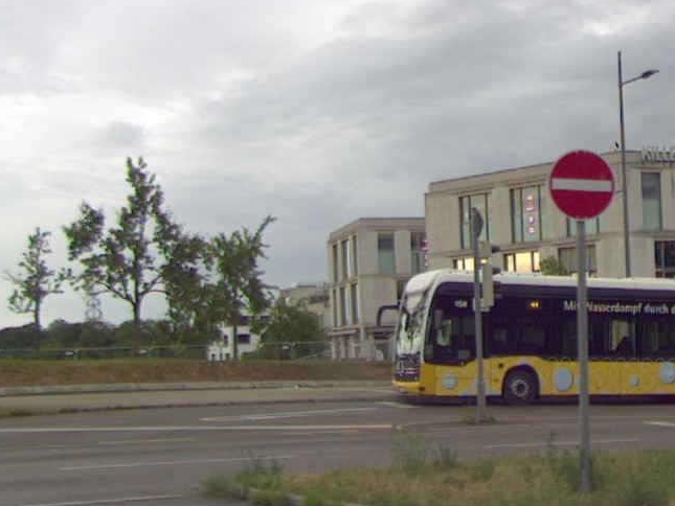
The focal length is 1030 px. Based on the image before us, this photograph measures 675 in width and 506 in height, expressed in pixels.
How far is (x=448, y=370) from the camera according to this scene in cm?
2556

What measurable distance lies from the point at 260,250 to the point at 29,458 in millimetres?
29493

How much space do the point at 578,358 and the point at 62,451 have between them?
15.2 metres

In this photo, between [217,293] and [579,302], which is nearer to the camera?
[579,302]

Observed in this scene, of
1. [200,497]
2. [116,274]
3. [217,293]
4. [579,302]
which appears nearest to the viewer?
[200,497]

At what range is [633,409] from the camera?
22356mm

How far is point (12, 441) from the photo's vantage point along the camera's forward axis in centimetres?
1679

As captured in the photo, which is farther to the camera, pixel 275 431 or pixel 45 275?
pixel 45 275

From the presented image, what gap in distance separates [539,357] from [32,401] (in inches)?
483

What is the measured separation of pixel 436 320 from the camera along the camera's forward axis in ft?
83.3

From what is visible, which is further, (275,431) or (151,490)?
(275,431)

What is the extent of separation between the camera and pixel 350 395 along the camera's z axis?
27.5m

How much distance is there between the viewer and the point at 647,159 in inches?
2353

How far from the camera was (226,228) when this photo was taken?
43925 mm

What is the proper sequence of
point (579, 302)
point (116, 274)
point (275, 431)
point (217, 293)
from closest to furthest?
point (275, 431)
point (579, 302)
point (116, 274)
point (217, 293)

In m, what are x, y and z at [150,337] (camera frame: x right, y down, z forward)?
(-10.45, 4.68, 61.08)

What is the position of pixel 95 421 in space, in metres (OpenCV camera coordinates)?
(-4.50, 3.11, 20.37)

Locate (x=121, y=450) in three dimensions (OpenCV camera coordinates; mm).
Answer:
(-2970, 2672, 14946)

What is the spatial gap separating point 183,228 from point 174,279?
1787 mm

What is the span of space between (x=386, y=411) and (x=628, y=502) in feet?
48.3

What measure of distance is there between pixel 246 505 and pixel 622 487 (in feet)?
11.5

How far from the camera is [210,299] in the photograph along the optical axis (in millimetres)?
44015

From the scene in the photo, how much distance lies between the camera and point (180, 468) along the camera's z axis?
41.1 ft
